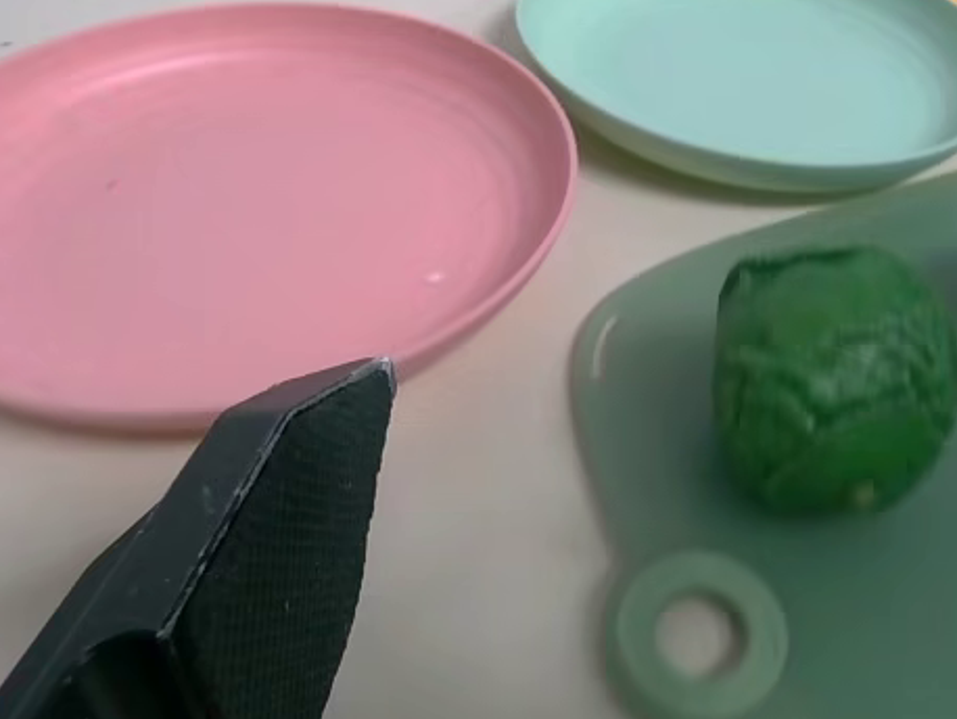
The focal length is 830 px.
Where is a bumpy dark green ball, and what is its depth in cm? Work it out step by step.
Location: (836, 379)
Opposite edges: (828, 248), (844, 509)
Span in pixels = sqrt((844 - 828)**2 + (509 - 248)**2) = 261 px
True span ~ 5.4 cm
Depth = focal length * true span / span in pixels = 830 * 5.4 / 261 = 17.2 cm
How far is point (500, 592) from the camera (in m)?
0.17
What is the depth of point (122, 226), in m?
0.24
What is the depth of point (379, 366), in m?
0.10
